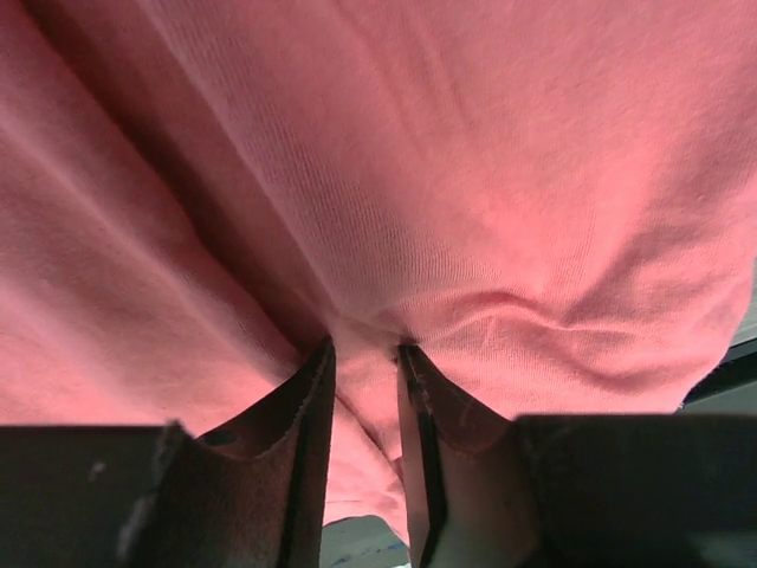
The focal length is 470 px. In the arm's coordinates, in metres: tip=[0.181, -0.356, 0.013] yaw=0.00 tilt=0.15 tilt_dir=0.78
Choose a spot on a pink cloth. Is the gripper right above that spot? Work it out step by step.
Pink cloth: at (511, 184)
Spot straight below the gripper: (369, 343)
Gap right in the image ≈ 0.034 m
Gap up in the image ≈ 0.059 m
Image right, in the arm's axes = (cos(yaw), sin(yaw)) = (cos(0.00), sin(0.00)) = (1.000, 0.000)
Image up, in the arm's axes = (-sin(yaw), cos(yaw)) = (0.000, 1.000)
Move = gap right × image right + gap up × image up = 0.034 × (1.000, 0.000) + 0.059 × (0.000, 1.000) = (0.034, 0.059) m
New position = tip + move = (0.181, -0.356) + (0.034, 0.059) = (0.215, -0.297) m
Distance to move = √(0.034² + 0.059²) = 0.068 m
Lined up (within 0.02 m)? 0.068 ≥ 0.02, so no
